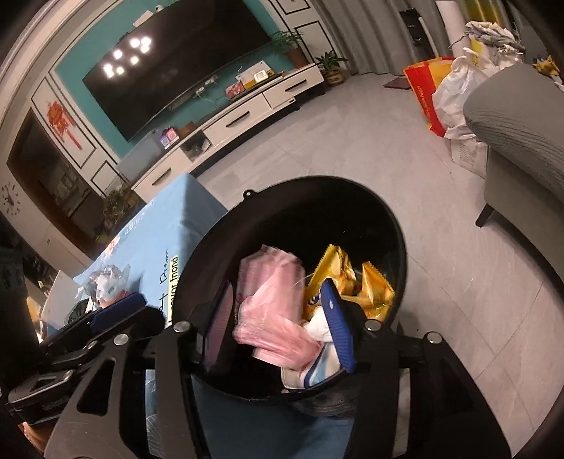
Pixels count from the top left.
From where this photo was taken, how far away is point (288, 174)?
1.097 metres
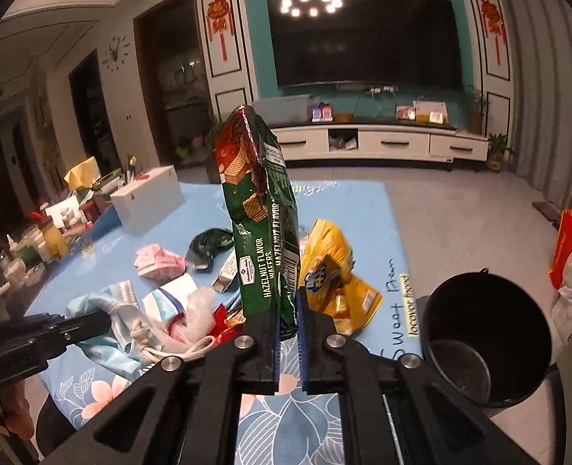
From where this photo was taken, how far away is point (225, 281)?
0.330 metres
